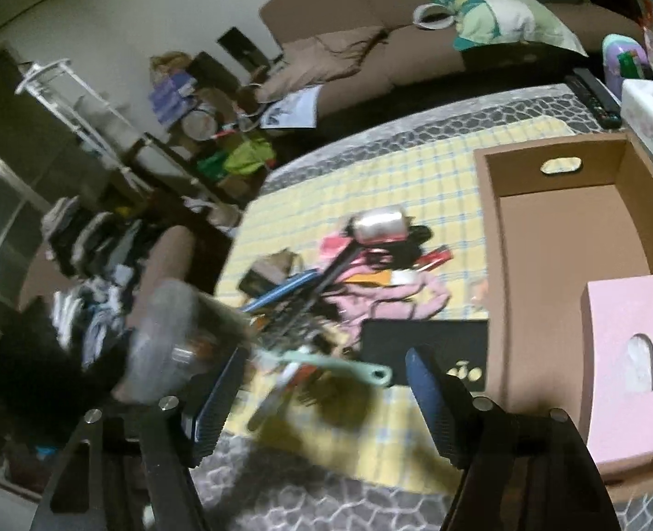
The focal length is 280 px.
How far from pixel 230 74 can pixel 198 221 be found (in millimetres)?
1222

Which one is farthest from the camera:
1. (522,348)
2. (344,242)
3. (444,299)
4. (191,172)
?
(191,172)

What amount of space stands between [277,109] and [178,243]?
2.295ft

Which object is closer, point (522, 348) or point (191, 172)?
point (522, 348)

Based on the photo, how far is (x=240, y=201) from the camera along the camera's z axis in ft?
5.245

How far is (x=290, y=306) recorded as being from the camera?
1.198 ft

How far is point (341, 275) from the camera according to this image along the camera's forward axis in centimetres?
37.2

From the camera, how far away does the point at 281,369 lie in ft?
1.293

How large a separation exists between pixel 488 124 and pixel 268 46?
159.3cm

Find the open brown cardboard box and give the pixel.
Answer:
(626, 240)

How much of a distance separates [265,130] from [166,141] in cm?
98.8

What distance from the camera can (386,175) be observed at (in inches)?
19.12

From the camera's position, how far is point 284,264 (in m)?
0.483

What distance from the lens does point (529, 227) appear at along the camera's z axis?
288mm

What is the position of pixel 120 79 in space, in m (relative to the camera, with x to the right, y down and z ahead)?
(-1.393, -1.270, 1.225)

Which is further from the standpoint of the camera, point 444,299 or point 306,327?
point 306,327

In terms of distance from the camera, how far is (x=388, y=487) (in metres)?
0.232

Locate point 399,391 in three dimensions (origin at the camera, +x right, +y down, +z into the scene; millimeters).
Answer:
(82, 140, 290)
